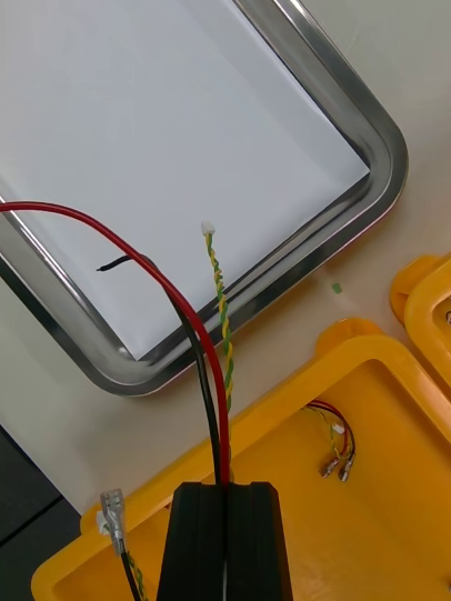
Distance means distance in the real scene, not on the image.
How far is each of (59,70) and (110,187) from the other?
0.086 m

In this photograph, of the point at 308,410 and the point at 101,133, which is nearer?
the point at 101,133

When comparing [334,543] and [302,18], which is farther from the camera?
[334,543]

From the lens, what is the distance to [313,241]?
0.901 ft

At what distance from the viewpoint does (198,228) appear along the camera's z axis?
0.995ft

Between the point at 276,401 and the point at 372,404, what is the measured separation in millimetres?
98

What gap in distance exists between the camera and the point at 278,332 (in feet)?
1.039

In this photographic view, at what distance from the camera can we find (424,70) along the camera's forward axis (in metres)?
0.267

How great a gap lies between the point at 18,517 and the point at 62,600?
30.1 cm

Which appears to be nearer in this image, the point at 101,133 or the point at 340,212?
the point at 340,212

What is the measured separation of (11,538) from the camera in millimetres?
565

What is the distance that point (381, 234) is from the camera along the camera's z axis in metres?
0.293

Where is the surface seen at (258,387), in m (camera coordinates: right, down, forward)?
(0.024, 0.064, 0.328)

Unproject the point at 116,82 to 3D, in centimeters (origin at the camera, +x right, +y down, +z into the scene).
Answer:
(-7.4, -14.7, 28.9)

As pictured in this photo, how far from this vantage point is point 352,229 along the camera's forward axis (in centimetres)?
26.2

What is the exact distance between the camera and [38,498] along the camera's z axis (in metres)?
0.558

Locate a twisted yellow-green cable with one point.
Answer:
[221,317]
